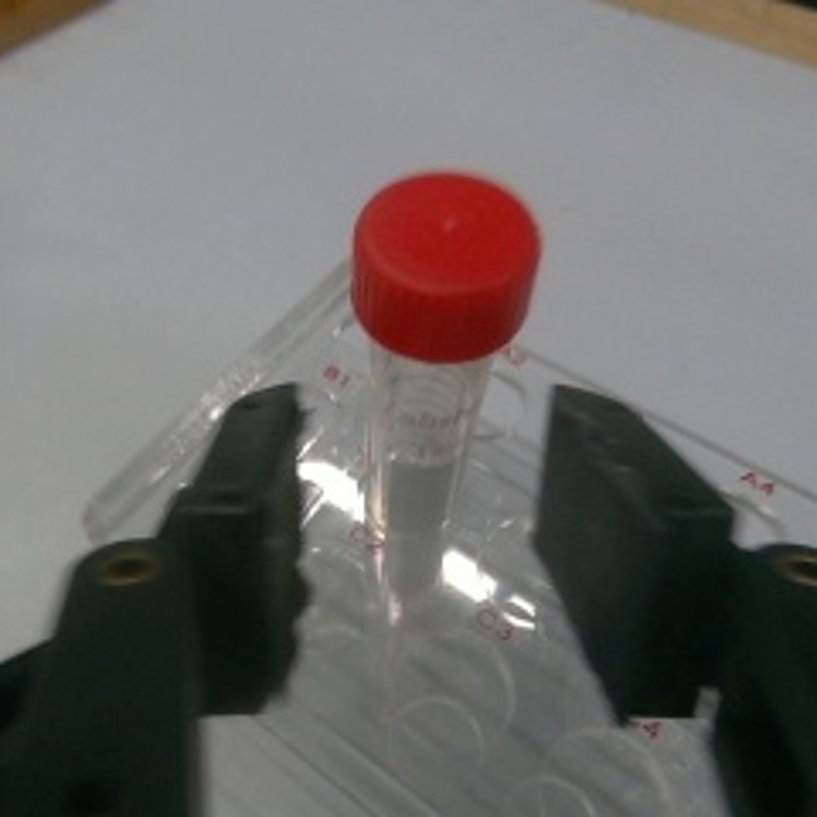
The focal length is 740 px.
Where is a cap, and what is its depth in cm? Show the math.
Location: (447, 239)
Edge pixels: (440, 362), (451, 176)
Span in pixels = sqrt((451 - 440)**2 + (362 - 176)**2) = 186 px
Real span ~ 2.1 cm
Distance from the camera = focal length * real span / span in pixels = 740 * 2.1 / 186 = 8.4 cm
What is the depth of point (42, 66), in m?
0.34
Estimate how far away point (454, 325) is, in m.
0.08
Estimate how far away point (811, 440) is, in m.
0.21
